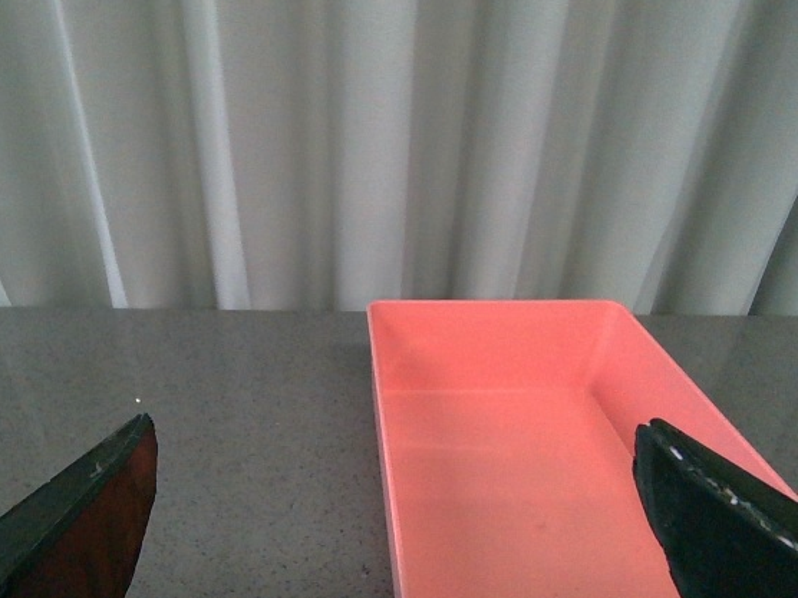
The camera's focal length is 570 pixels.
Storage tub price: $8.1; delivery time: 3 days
Operator: How much must you move, and which ways, to put your fingers on the empty bin near (524, 485), in metres? A rough figure will do.
Robot: right by 0.15 meters, down by 0.30 meters and forward by 0.26 meters
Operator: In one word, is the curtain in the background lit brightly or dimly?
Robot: Dimly
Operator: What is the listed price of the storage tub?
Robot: $8.1
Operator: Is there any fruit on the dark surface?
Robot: No, there isn't.
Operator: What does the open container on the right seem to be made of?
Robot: It seems to be made of smooth plastic.
